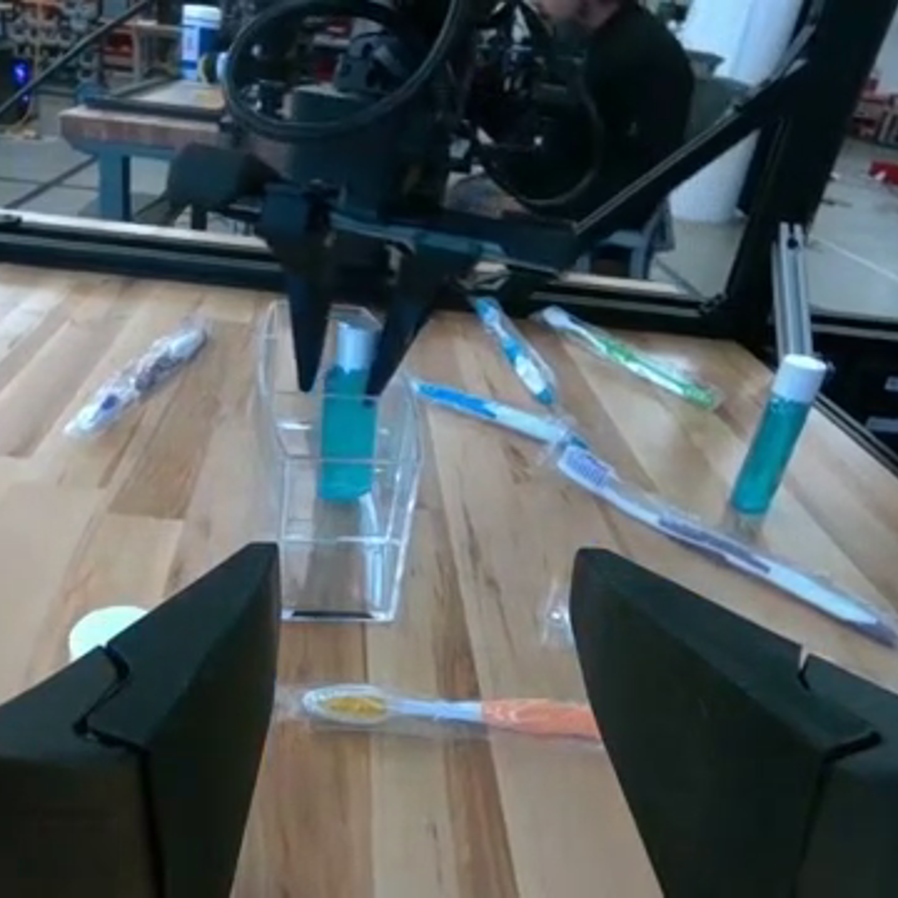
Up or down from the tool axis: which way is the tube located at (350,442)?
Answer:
down
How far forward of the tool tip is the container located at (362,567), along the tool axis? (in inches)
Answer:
9.6 in
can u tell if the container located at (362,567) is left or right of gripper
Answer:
left
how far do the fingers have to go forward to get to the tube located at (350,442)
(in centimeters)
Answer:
28.5 cm
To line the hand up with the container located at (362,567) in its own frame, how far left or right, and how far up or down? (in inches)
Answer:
left by 0.4 in / down by 4.9 in
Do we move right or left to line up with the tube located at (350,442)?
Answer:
left
